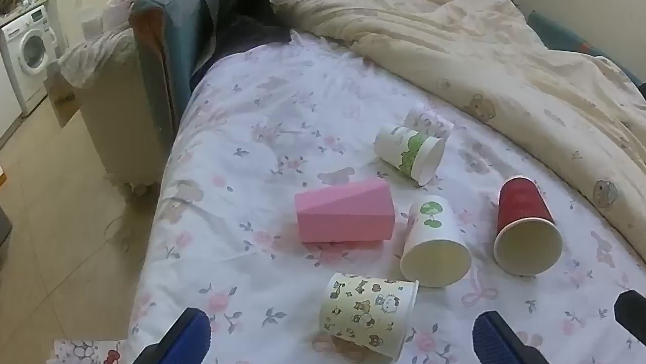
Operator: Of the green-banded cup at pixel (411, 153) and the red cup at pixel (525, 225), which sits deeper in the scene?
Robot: green-banded cup
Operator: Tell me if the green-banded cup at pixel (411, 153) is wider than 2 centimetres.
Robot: yes
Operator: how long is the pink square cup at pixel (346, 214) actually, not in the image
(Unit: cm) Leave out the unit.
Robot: 9.5
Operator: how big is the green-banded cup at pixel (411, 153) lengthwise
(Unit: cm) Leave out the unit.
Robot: 9.4
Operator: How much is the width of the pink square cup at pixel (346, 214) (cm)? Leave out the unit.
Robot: 5.8
